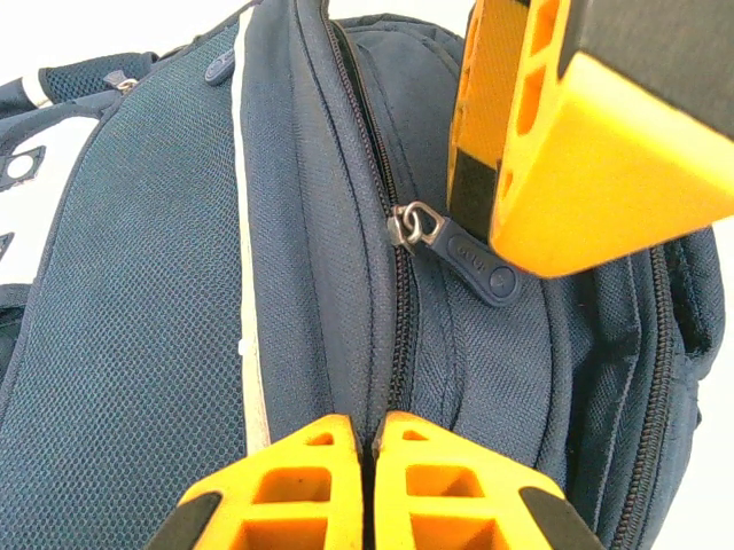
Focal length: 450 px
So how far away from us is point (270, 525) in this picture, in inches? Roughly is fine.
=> 2 in
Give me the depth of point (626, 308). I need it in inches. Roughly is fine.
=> 5 in
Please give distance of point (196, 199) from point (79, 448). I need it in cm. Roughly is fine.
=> 9 cm
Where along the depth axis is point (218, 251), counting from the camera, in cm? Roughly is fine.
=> 14 cm
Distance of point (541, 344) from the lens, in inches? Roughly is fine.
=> 5 in
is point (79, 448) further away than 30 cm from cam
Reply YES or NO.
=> NO
